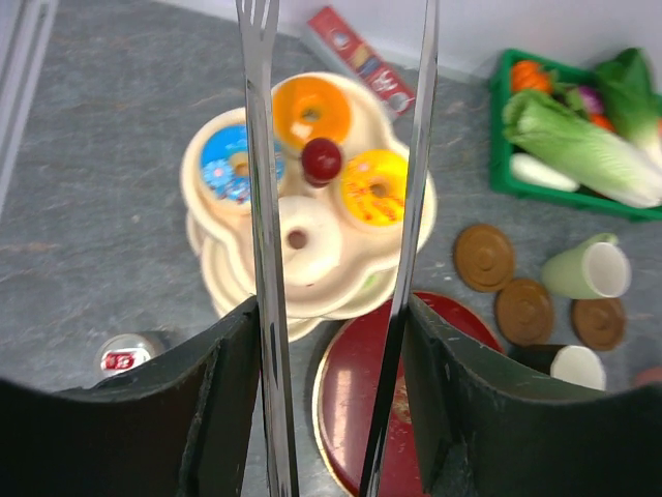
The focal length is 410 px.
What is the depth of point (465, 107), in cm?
69.9
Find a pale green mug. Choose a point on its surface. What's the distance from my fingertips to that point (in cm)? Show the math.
Where the fingertips would meet: at (331, 303), depth ≈ 14.9 cm
Pale green mug: at (594, 269), depth ≈ 62.9 cm
Forward = object depth − fingertip depth = 62.9 − 14.9 = 48.0 cm
Right of the fingertips ≈ 40.5 cm
Down from the fingertips ≈ 1.2 cm
Total distance = √(forward² + right² + down²) = √(48.0² + 40.5² + 1.2²) = 62.8 cm
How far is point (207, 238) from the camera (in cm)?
41.2
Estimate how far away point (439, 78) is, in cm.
69.6
